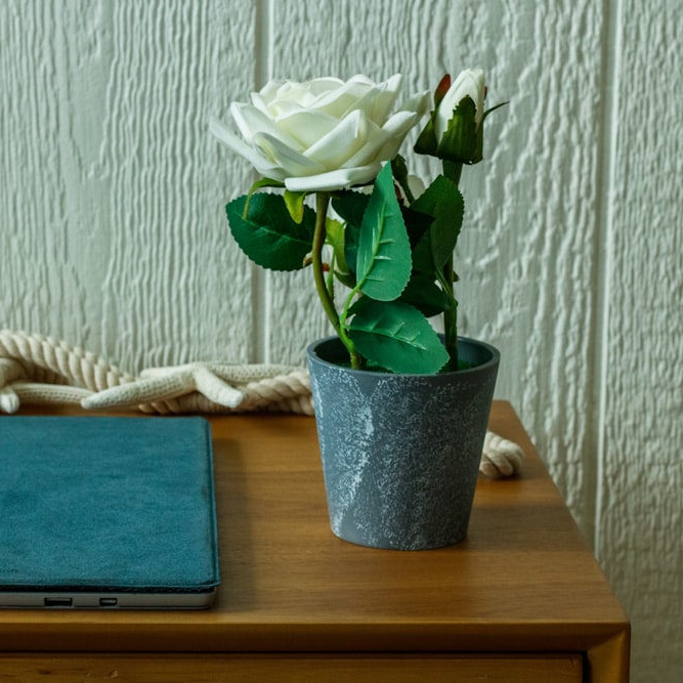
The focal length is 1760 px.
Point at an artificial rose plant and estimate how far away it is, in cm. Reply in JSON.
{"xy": [363, 206], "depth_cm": 83.8}
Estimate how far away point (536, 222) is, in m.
1.092
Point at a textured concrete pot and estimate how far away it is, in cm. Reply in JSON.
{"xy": [400, 445], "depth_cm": 84.8}
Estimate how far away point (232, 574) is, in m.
0.836
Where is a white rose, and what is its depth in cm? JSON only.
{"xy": [323, 131], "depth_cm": 80.5}
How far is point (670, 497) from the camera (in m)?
1.126
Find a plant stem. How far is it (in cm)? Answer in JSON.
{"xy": [450, 283], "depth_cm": 85.5}
